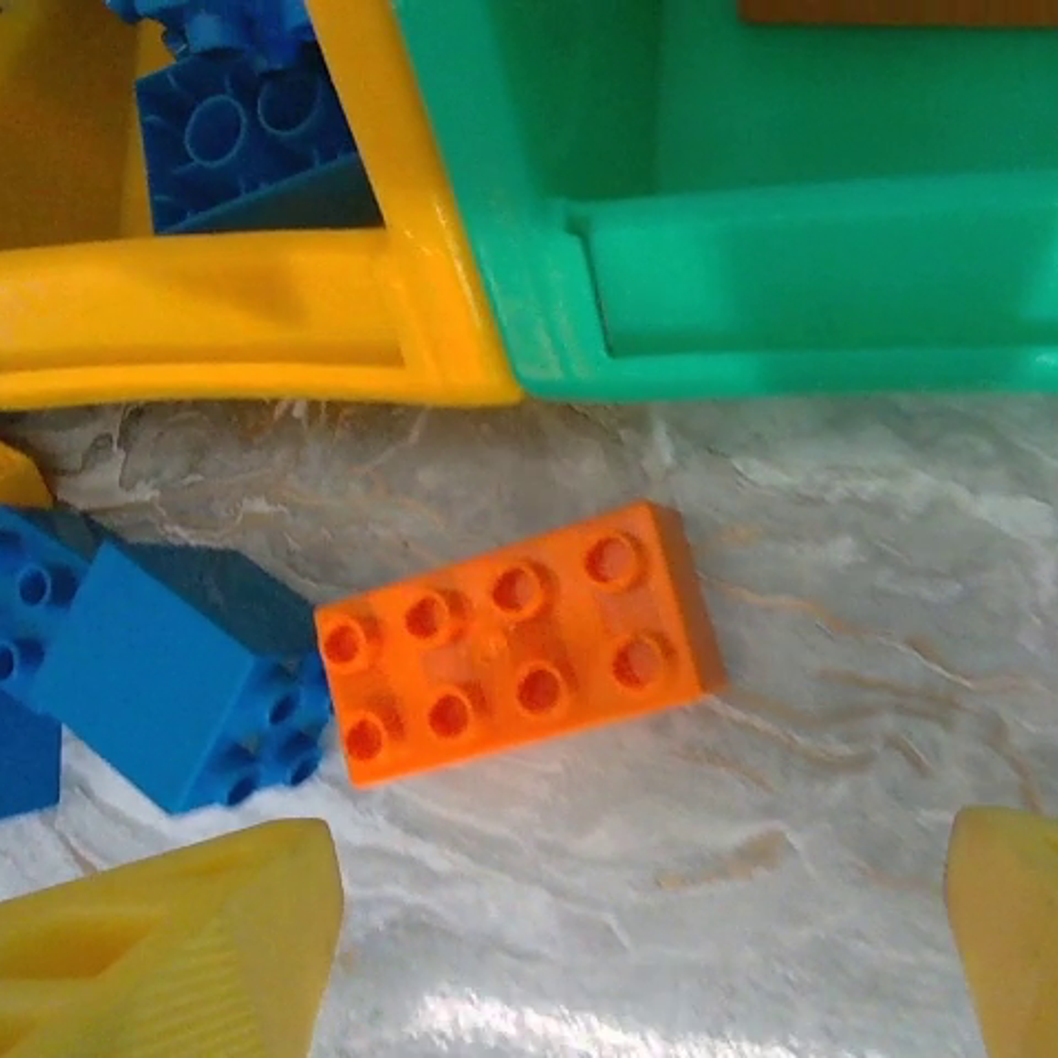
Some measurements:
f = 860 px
Q: In a horizontally mirrored copy of this shot, the blue lego at (181, 671) sits on which side of the red-orange lego at (569, 629), left or right?
A: right
Q: If the goal is to get the yellow-orange bin at (54, 298) farther from the photo's vertical midline, should I tap its left or right side?
A: right
